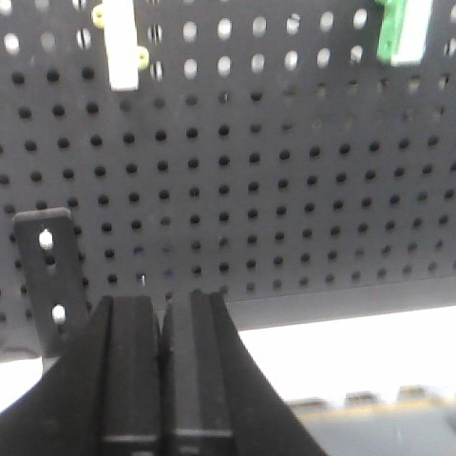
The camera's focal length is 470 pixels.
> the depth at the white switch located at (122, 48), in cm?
19.8 cm
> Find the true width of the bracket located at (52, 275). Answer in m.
0.030 m
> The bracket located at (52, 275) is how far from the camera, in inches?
10.0 in
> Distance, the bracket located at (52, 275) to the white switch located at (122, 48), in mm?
124 mm
